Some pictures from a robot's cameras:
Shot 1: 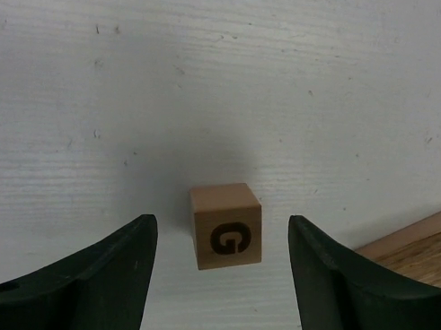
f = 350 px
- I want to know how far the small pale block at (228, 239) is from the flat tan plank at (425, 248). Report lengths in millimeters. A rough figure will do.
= 119
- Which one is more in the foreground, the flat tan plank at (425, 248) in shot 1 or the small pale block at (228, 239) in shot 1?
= small pale block
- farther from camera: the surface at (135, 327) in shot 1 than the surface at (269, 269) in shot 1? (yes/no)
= no
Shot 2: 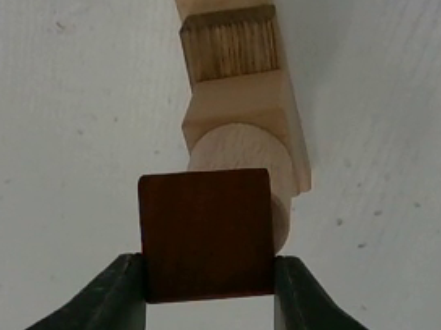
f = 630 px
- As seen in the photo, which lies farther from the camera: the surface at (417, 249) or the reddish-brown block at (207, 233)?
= surface at (417, 249)
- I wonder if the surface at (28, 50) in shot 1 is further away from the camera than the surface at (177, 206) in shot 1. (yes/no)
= no
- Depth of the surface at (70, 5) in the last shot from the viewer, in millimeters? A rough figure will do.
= 236
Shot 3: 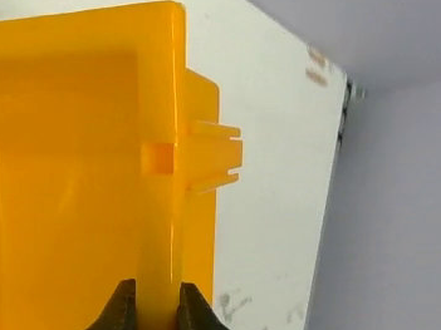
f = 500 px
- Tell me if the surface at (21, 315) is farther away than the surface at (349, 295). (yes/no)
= no
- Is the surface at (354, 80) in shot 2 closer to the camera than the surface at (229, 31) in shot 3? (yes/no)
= yes
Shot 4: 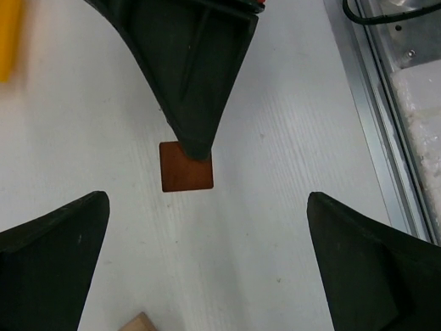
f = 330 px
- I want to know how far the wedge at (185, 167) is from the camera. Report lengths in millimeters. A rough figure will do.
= 201
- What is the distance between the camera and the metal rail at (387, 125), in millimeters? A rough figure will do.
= 341
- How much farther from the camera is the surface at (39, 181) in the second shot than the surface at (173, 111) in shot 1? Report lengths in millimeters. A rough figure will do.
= 112
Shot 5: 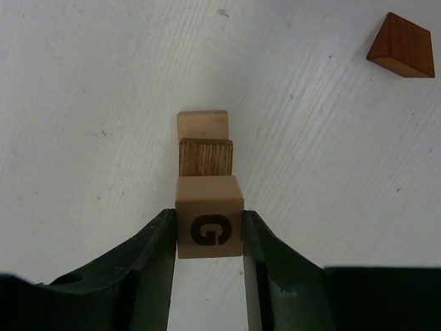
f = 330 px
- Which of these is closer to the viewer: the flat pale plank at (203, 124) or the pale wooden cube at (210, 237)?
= pale wooden cube
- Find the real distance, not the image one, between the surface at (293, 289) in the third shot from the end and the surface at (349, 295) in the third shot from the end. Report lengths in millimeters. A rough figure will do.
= 74
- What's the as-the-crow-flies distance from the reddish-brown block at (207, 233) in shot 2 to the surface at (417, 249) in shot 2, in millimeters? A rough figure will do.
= 157
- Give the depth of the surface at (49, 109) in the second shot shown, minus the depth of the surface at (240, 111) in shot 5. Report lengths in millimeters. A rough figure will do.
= 50
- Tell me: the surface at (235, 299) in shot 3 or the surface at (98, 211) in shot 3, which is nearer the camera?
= surface at (98, 211) in shot 3
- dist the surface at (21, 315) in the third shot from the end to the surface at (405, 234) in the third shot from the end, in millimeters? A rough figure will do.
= 373
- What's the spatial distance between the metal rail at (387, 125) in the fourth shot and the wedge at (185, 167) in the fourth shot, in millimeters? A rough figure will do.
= 244
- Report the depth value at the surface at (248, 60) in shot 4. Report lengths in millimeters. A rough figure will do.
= 339
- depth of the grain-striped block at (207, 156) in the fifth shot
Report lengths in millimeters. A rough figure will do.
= 177
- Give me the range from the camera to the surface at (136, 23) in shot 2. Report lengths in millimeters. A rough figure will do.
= 237
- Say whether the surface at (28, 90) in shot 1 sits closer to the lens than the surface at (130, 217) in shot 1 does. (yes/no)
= yes
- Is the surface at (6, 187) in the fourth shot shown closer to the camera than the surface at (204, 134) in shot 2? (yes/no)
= no
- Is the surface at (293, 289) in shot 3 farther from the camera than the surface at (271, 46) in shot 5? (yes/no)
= yes
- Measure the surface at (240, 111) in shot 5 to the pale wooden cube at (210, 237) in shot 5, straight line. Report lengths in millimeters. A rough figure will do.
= 92
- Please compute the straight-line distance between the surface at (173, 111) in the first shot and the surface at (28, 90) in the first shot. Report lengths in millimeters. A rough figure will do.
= 61
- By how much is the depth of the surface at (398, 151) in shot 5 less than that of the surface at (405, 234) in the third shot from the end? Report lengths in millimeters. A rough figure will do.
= 249
